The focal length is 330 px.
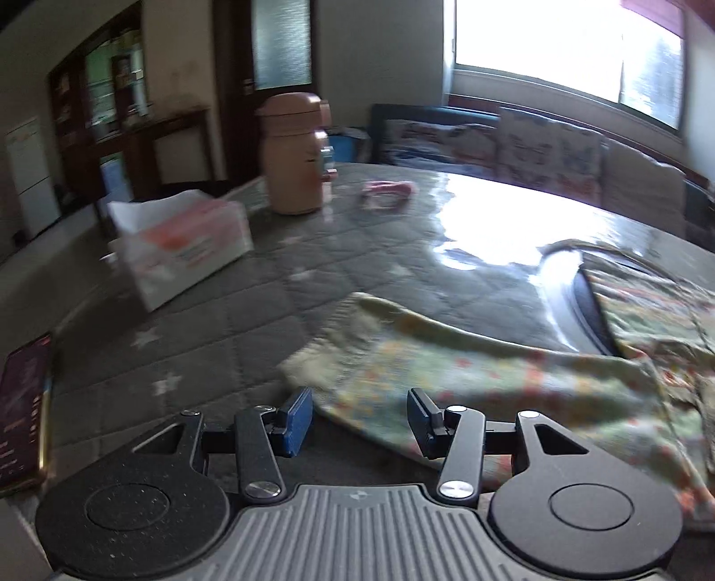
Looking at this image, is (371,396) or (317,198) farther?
(317,198)

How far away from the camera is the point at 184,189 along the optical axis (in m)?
2.524

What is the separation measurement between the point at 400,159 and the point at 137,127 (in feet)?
6.560

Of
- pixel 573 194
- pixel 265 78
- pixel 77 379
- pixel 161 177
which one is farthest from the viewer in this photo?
pixel 161 177

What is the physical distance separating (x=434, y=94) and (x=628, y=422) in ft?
6.650

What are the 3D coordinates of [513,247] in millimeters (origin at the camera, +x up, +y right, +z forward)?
(75, 174, 345)

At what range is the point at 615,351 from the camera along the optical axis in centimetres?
22.0

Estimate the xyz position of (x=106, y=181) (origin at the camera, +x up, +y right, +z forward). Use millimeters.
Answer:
(1688, -3234, 3060)

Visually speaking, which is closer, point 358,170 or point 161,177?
point 358,170

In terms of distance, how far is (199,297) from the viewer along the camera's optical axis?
274mm

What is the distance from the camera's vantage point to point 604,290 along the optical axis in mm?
281

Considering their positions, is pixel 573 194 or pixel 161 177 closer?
pixel 573 194

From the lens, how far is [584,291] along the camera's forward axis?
286 mm

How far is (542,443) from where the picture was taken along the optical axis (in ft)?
0.257

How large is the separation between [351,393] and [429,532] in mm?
145

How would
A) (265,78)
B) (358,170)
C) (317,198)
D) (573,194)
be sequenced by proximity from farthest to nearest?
(265,78)
(573,194)
(358,170)
(317,198)

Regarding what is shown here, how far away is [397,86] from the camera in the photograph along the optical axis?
1.647 meters

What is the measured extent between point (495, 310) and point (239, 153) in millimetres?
2710

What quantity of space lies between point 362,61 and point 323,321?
80.50 inches

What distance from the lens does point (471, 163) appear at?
1.552 meters

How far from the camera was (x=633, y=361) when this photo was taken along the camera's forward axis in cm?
19.2

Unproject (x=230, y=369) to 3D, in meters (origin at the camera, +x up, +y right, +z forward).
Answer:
(-0.038, -0.088, 0.212)

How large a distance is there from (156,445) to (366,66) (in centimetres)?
217.7
